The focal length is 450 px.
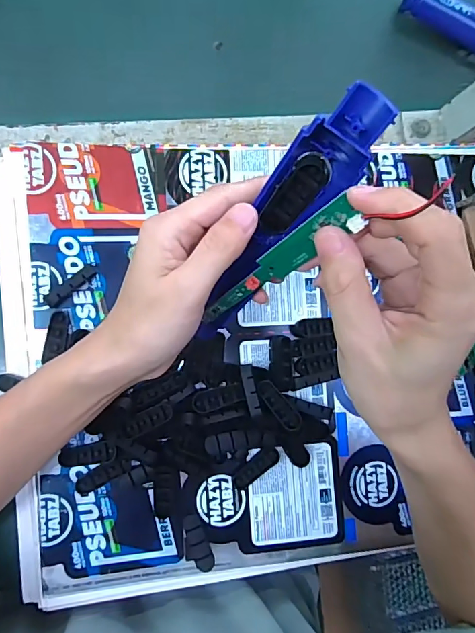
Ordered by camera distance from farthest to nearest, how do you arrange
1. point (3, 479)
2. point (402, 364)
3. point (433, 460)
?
point (3, 479)
point (433, 460)
point (402, 364)

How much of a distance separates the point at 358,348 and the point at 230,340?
19.1 centimetres

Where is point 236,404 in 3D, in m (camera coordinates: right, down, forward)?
(-0.002, 0.074, 0.377)

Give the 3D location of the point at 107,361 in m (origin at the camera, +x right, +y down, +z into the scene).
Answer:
(-0.076, 0.027, 0.258)

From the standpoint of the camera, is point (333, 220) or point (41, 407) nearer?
point (333, 220)

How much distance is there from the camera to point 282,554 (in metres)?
0.40

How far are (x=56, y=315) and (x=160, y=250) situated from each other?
16.3 cm

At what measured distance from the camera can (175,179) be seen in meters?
0.40

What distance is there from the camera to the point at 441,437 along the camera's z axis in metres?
0.25

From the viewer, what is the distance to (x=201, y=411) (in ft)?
1.21

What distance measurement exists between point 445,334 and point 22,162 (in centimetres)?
34.1

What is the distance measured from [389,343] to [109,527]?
0.28 meters

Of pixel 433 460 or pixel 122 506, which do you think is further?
pixel 122 506

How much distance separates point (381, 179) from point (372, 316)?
0.865 ft

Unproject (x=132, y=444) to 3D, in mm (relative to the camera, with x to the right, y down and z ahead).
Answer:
(-85, 103, 356)

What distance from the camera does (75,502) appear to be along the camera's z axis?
361mm

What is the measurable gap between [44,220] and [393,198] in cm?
28.8

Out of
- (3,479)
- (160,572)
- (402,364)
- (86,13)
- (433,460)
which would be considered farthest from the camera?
(86,13)

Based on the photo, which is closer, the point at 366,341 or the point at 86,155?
the point at 366,341

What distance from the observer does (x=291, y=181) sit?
258 millimetres

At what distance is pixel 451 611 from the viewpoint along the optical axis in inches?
13.27

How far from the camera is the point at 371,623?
809mm

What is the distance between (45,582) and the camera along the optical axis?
1.142ft
